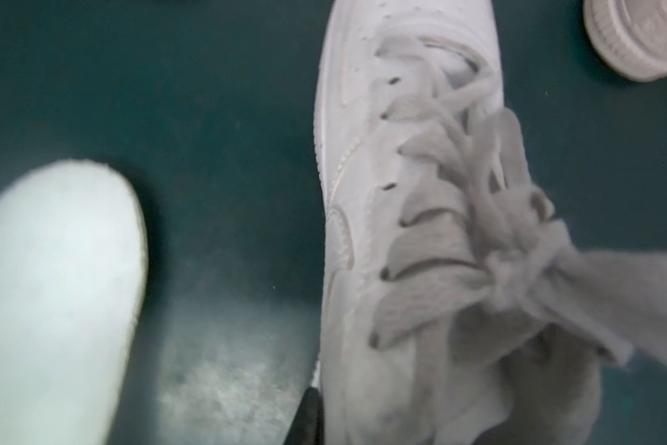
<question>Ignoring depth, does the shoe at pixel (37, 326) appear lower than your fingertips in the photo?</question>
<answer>No</answer>
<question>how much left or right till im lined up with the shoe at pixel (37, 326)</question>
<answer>Left: 148 millimeters</answer>
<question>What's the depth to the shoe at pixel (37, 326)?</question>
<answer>144 millimeters</answer>
